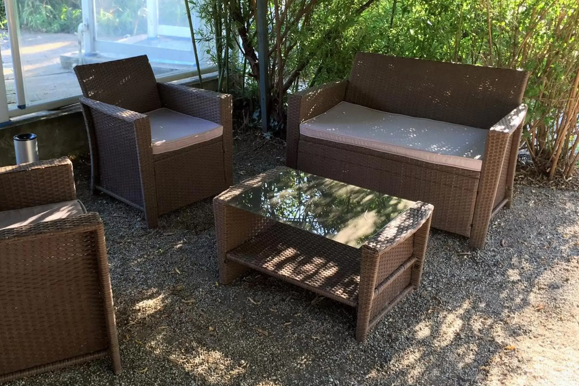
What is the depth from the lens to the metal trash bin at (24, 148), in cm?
349.2
